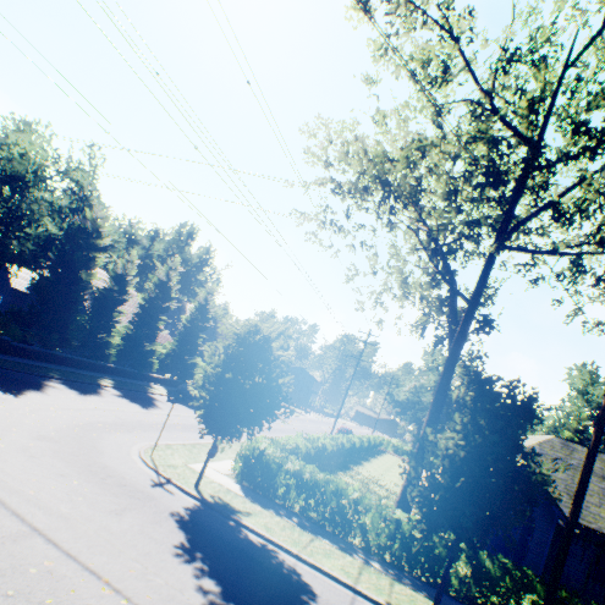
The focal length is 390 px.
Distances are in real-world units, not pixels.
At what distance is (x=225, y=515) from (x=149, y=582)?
4.75 m

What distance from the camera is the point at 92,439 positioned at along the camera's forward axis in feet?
45.1

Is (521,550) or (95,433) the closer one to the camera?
(95,433)

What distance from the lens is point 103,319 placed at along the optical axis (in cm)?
2836

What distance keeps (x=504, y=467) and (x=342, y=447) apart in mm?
24180

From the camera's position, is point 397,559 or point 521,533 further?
point 521,533

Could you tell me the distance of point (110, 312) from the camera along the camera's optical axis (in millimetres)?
28975

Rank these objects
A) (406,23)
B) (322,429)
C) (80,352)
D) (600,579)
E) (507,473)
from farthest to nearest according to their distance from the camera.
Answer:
(322,429)
(80,352)
(600,579)
(406,23)
(507,473)

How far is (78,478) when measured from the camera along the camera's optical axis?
10283 millimetres

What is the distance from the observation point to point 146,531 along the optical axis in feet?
29.4

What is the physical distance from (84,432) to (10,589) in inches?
366

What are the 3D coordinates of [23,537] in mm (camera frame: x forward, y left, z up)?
(7028, 5305, -4482)

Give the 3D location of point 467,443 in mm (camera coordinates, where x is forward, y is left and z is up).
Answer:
(10092, -4347, -3747)

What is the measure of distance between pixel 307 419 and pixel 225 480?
4982 cm

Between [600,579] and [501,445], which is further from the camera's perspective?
[600,579]

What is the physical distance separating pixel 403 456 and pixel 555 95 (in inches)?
2459

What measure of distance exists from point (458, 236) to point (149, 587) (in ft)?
73.6

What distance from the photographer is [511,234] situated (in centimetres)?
1644

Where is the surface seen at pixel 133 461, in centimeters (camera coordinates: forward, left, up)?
(1318, 590, -560)

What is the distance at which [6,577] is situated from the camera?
19.3ft

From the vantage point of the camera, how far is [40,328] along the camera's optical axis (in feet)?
79.5

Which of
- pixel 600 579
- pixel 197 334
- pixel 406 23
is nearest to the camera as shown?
pixel 406 23

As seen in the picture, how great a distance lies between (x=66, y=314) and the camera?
2504cm
